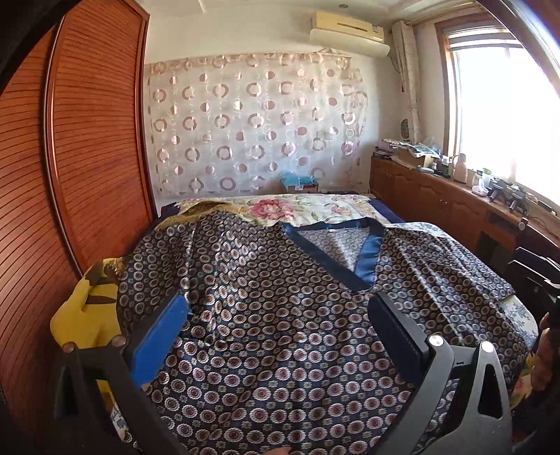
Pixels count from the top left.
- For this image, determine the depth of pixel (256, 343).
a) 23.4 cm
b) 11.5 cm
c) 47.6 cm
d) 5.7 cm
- a)
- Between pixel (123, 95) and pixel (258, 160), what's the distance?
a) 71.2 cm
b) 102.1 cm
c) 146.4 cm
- c)
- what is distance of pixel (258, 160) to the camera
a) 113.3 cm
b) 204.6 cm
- b)
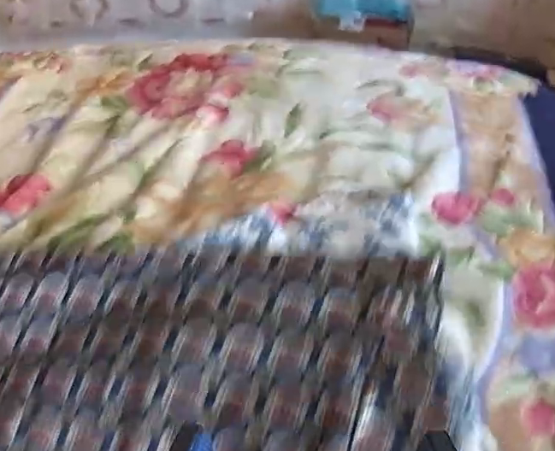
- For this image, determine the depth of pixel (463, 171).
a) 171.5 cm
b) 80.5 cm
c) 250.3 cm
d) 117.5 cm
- b)
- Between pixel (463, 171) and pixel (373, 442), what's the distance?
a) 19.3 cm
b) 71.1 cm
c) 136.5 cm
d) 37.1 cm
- b)
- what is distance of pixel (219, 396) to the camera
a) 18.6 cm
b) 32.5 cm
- a)
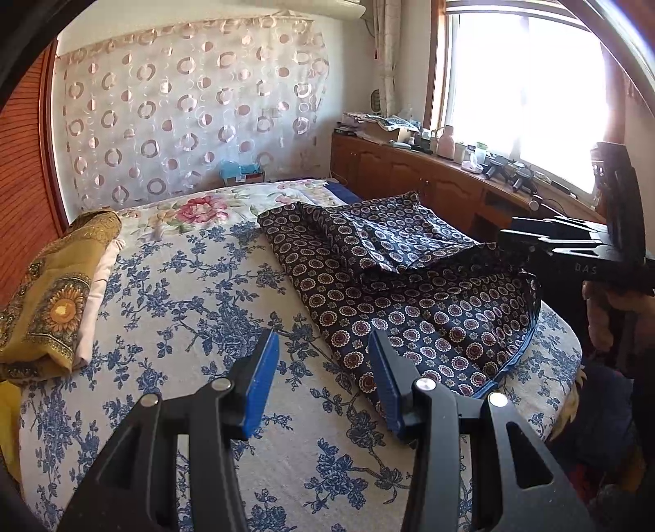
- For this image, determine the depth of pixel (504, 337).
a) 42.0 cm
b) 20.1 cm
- b)
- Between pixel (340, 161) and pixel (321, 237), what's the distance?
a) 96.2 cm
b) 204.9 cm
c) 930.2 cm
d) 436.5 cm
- b)
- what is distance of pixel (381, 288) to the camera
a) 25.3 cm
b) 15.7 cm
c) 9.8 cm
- a)
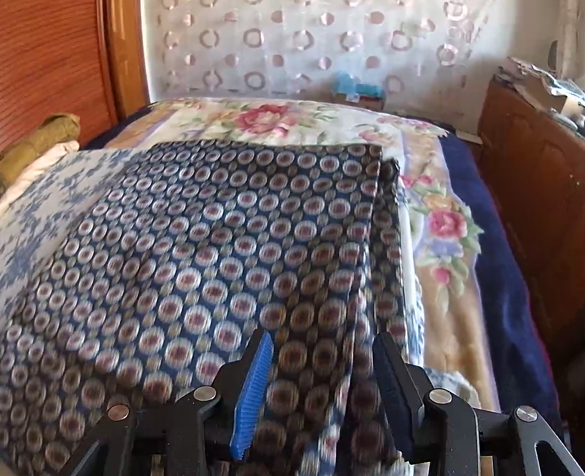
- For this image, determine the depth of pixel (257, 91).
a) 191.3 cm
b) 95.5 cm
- a)
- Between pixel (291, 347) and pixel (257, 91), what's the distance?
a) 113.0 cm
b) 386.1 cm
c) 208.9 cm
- c)
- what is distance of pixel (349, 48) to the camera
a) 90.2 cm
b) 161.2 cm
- b)
